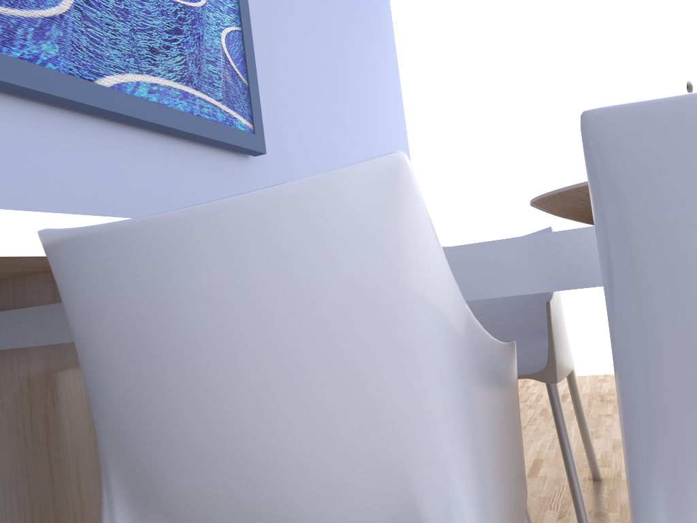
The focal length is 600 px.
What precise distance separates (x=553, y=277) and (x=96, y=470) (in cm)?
84

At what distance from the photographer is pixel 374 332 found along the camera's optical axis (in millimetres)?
512

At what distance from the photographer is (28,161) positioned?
4.45 feet

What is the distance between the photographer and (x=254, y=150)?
209cm

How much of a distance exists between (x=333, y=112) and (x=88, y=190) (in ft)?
5.37

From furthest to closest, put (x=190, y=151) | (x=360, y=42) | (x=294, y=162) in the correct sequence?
(x=360, y=42), (x=294, y=162), (x=190, y=151)

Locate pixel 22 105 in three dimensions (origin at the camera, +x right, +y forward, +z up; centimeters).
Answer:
(-73, 136, 35)

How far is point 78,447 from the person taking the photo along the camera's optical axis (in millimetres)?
1071

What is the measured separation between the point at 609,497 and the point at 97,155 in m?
1.68

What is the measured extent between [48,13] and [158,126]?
390 millimetres

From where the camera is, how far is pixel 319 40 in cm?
288

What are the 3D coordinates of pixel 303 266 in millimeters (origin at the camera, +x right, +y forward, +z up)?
(-37, 505, -4)

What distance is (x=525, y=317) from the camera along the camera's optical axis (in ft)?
6.17

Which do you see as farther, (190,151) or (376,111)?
(376,111)

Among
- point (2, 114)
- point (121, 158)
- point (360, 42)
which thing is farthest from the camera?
point (360, 42)

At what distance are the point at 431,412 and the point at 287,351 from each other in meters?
0.14

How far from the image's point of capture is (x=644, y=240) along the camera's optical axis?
427mm

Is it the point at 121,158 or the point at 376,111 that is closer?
the point at 121,158

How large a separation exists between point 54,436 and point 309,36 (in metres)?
2.20

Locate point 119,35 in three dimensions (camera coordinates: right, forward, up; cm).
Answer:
(-60, 157, 59)

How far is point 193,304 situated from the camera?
530mm

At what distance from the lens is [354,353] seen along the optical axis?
0.51m
